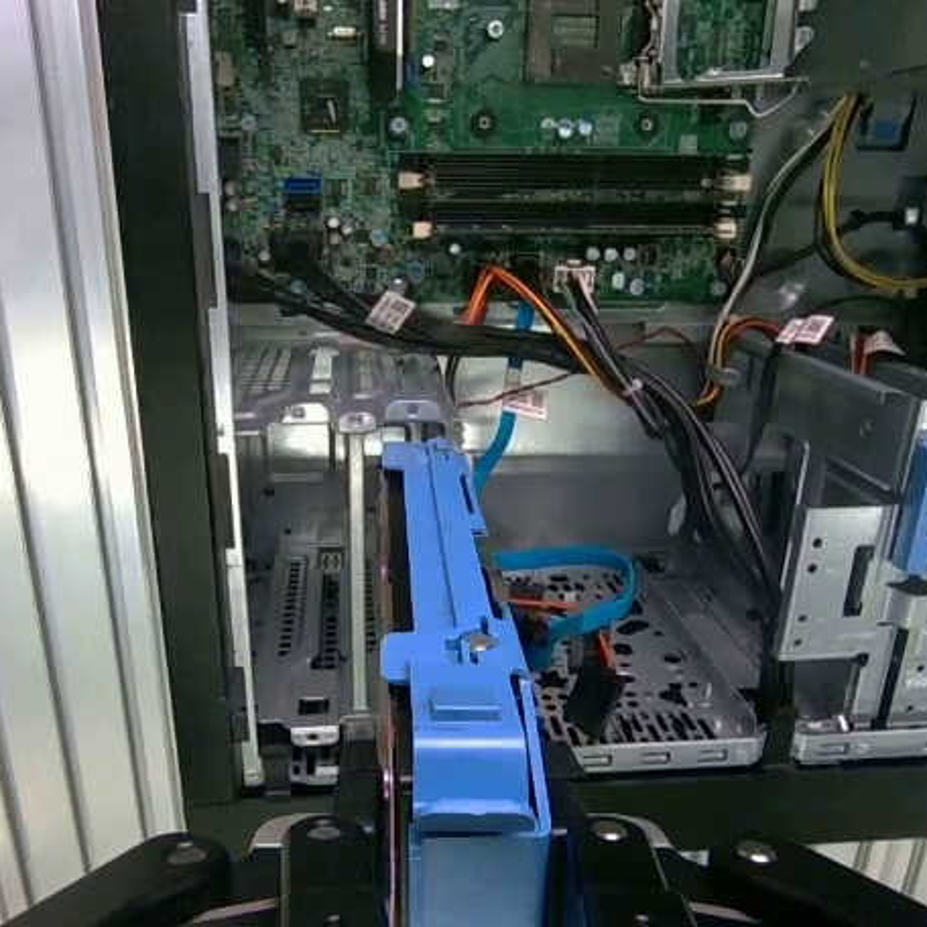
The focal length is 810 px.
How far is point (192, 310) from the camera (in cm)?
22.8
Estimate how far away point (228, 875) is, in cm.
10.8
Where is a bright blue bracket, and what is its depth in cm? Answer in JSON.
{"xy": [478, 830], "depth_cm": 11.9}
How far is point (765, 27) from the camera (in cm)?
35.4
